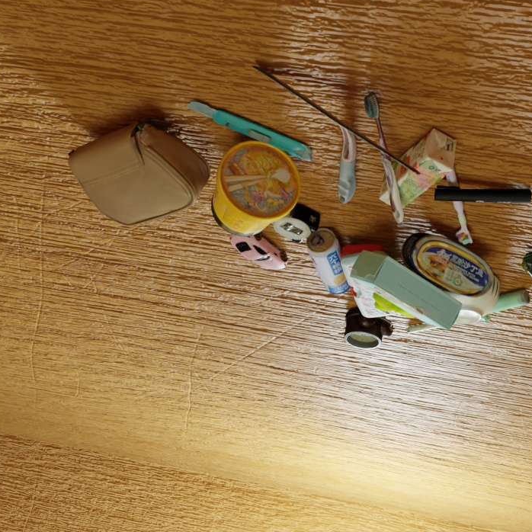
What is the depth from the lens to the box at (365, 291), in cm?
119.8
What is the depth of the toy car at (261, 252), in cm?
121.9
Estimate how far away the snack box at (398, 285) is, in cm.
109.8
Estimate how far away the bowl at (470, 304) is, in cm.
118.4
